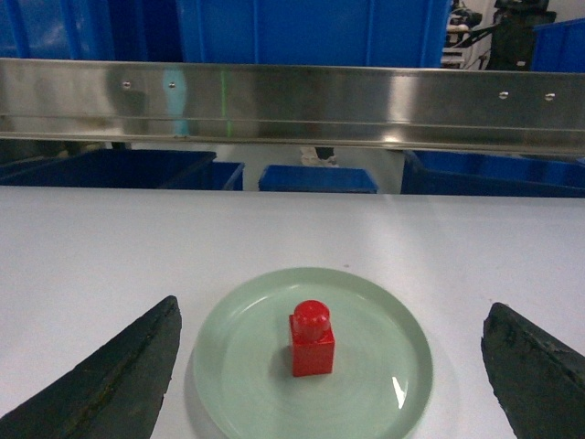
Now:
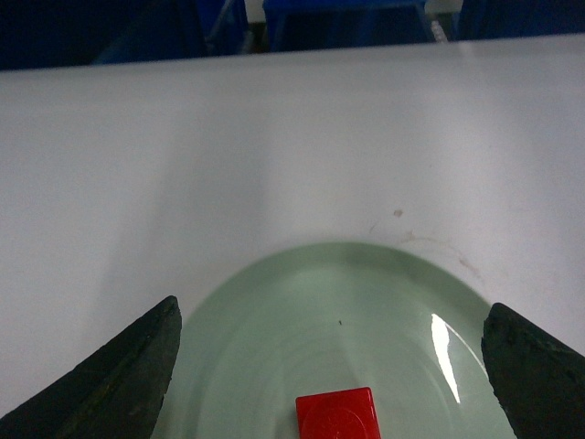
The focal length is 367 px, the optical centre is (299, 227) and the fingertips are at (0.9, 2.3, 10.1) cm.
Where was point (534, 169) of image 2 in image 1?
[423, 251]
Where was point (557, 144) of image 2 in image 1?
[436, 241]
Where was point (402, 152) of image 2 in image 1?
[349, 239]
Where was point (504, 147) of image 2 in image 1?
[407, 240]
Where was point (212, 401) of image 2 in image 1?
[233, 347]
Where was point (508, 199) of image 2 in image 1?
[409, 262]
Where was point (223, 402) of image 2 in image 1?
[240, 348]
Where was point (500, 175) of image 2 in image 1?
[404, 252]
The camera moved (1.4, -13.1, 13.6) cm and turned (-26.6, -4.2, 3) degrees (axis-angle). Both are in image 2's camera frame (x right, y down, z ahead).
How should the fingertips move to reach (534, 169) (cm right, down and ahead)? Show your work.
Same point in image 1: (423, 251)
Lens distortion: small
Without the rotation = (423, 251) rotated by (26.6, 4.2, -3) degrees = (463, 62)
Disparity in y = 62 - 169 = -107 px
Pixels from centre = 62 - 227 = -165 px
Depth = (focal length * move down - pixels from centre * move ahead) / disparity = (367 * (-13.1) - (-165) * 13.6) / (-107) = (-4807.7 - (-2244)) / (-107) = -2563.7 / (-107) = 24.0 cm
Right of the camera = (x - centre x) * depth / focal length = (534 - 299) * 24.0 / 367 = 15.4 cm
Down from the camera = (y - centre y) * depth / focal length = (169 - 227) * 24.0 / 367 = -3.8 cm
Offset = (right, down, depth) - fingertips = (15.4, -3.8, 24.0) - (0.9, 2.3, 10.1) = (14.5, -6.1, 13.9) cm
Between the fingers? no
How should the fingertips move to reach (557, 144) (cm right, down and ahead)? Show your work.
Same point in image 1: (436, 241)
Lens distortion: small
Without the rotation = (436, 241) rotated by (26.6, 4.2, -3) degrees = (480, 48)
Disparity in y = 48 - 144 = -96 px
Pixels from centre = 48 - 227 = -179 px
Depth = (focal length * move down - pixels from centre * move ahead) / disparity = (367 * (-13.1) - (-179) * 13.6) / (-96) = (-4807.7 - (-2434.4)) / (-96) = -2373.3 / (-96) = 24.7 cm
Right of the camera: about 17.5 cm
Down from the camera: about -5.6 cm
Offset = (right, down, depth) - fingertips = (17.5, -5.6, 24.7) - (0.9, 2.3, 10.1) = (16.6, -7.9, 14.6) cm
Between the fingers? no
